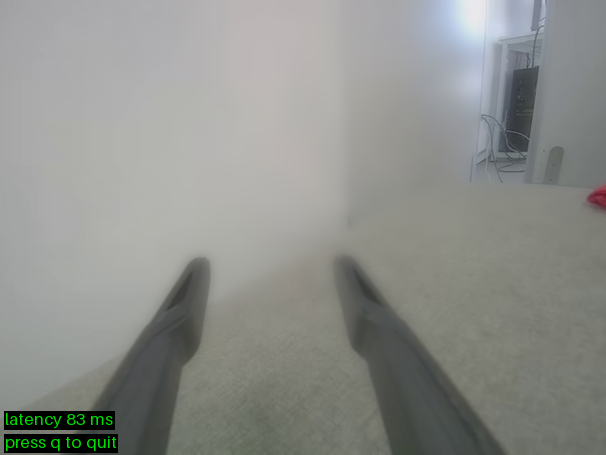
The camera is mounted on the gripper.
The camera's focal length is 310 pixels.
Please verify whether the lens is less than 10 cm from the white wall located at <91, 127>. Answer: no
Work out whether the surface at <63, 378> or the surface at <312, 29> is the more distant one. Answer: the surface at <312, 29>
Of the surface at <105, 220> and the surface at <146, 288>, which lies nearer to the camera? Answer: the surface at <105, 220>
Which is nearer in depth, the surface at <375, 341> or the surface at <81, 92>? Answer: the surface at <375, 341>
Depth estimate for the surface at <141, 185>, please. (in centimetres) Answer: approximately 30.8 cm
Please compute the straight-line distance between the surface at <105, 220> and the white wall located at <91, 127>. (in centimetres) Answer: approximately 8.8 cm
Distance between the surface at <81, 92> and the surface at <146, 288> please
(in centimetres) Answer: approximately 20.5 cm
